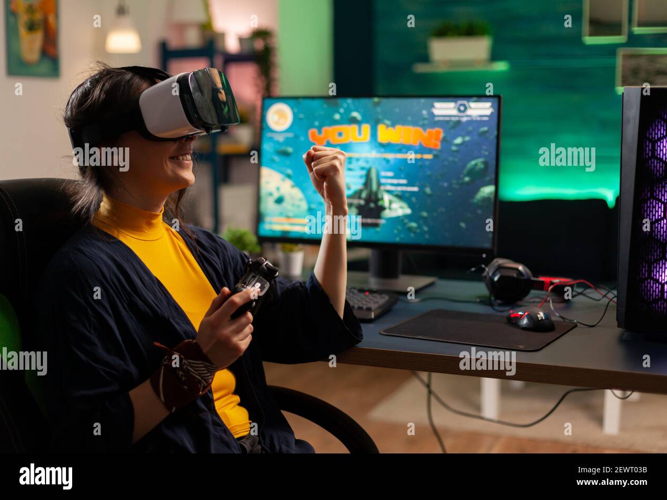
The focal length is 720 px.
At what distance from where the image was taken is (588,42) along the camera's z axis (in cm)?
403

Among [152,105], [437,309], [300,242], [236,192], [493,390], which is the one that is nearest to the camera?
[152,105]

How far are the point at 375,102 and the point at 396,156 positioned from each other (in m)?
0.15

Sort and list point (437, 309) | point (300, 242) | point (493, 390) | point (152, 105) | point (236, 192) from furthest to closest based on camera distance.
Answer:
point (236, 192), point (493, 390), point (300, 242), point (437, 309), point (152, 105)

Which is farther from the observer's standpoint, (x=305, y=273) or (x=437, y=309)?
(x=305, y=273)

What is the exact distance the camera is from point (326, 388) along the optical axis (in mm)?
3398

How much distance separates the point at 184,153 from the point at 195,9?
2.58 metres

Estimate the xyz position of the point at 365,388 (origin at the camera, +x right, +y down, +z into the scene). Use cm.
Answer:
(15, 66, 344)

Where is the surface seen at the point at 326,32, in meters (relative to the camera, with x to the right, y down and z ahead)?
(-0.05, -1.45, 4.80)

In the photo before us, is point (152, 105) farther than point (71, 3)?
No

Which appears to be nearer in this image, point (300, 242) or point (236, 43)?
point (300, 242)

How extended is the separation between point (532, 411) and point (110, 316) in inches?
93.8

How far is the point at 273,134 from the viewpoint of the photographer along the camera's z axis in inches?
78.4

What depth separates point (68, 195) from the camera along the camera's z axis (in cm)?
132

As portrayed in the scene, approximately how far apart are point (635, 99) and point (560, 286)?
56 centimetres

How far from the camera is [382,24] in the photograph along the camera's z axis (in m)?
4.63

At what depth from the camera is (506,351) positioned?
1.31 metres

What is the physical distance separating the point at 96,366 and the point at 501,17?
149 inches

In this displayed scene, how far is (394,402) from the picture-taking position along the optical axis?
3.29m

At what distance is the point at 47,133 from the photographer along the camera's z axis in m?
3.01

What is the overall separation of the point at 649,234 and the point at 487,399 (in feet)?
6.11

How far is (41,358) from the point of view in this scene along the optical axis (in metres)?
1.14

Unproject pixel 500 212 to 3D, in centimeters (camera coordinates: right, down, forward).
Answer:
(80, -18, 344)
